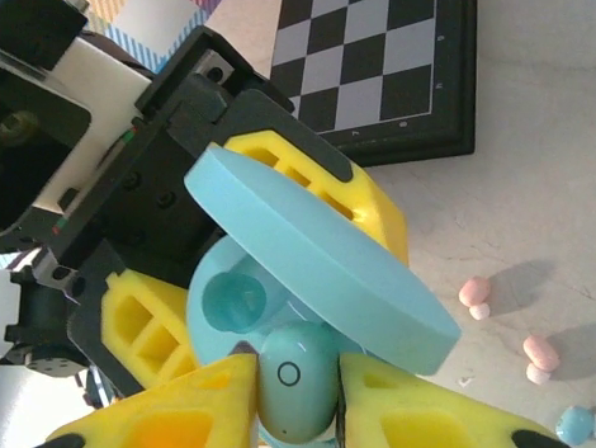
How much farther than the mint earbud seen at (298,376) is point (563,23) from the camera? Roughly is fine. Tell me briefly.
26 cm farther.
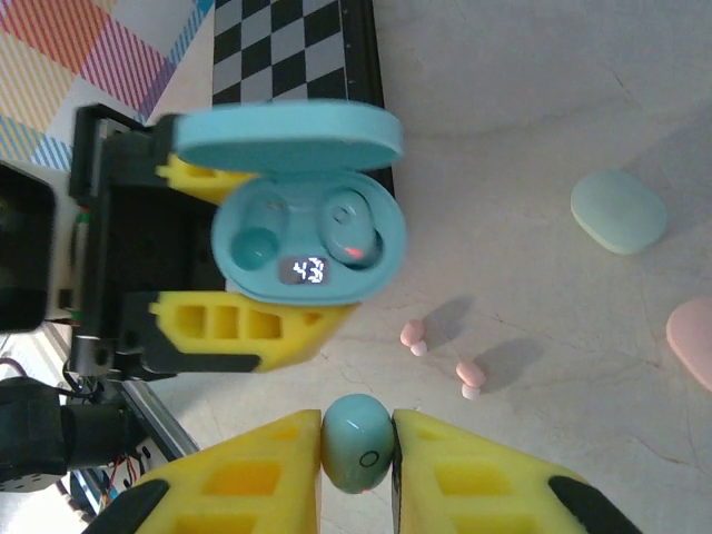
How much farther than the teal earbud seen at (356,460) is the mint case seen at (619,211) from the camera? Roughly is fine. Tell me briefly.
19 cm farther.
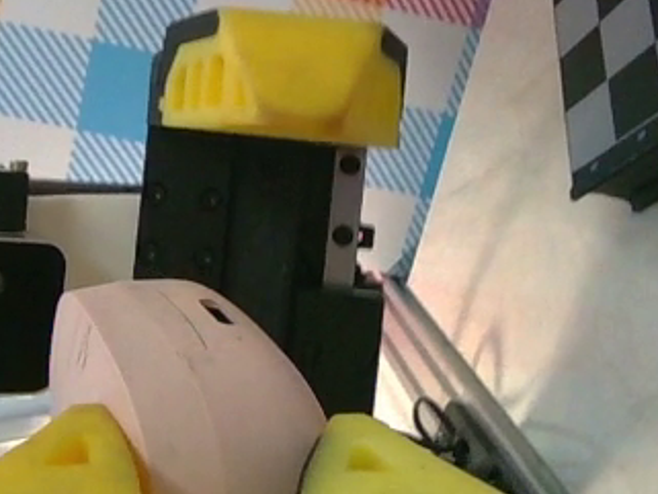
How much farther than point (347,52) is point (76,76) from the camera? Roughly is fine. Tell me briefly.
57 cm farther.
